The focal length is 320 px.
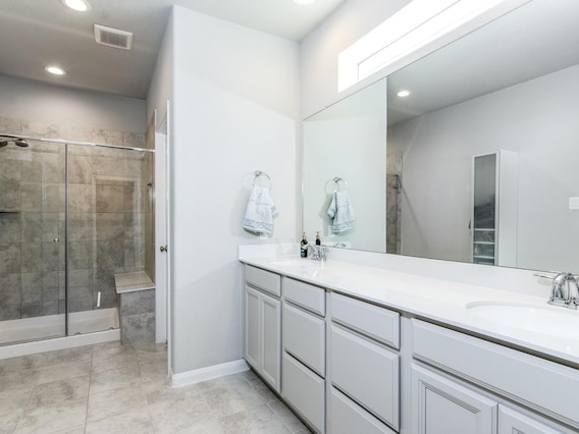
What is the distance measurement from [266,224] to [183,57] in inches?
52.4

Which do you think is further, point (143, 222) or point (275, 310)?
point (143, 222)

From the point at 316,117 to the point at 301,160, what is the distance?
369mm

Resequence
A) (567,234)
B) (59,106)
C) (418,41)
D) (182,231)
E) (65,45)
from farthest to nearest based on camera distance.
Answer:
1. (59,106)
2. (65,45)
3. (182,231)
4. (418,41)
5. (567,234)

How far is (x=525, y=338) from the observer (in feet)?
2.64

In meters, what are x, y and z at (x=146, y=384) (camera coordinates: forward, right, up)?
(2.22, -1.01, -1.19)

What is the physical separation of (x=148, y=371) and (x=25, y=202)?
7.51 feet

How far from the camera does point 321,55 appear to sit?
2449mm

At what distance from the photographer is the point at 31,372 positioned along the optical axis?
7.84 ft

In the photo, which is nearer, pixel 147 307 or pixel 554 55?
pixel 554 55

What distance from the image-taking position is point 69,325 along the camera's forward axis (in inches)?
125

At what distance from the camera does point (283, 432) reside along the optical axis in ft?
5.65

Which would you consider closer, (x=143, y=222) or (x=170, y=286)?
(x=170, y=286)

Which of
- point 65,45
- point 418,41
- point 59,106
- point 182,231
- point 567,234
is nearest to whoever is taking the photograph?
point 567,234

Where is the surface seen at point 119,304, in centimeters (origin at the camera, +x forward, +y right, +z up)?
(297, -161, -83)

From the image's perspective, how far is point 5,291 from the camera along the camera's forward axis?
320cm

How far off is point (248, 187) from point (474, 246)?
5.16ft

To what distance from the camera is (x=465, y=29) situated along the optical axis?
151cm

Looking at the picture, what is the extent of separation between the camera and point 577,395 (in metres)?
0.71

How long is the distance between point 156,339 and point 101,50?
2.68 metres

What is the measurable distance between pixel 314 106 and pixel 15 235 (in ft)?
10.8

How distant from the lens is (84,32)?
248 centimetres

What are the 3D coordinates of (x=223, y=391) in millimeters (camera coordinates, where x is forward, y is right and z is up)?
(2124, -445, -1179)
